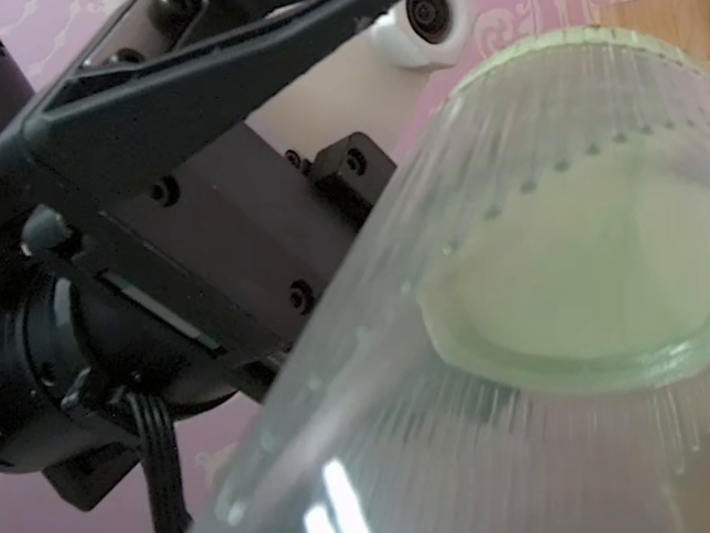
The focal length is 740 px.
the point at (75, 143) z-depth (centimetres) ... 16
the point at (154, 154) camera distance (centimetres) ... 16
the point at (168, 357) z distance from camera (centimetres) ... 22
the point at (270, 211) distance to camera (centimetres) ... 20
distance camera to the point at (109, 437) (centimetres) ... 24
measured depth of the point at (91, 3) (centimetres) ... 60
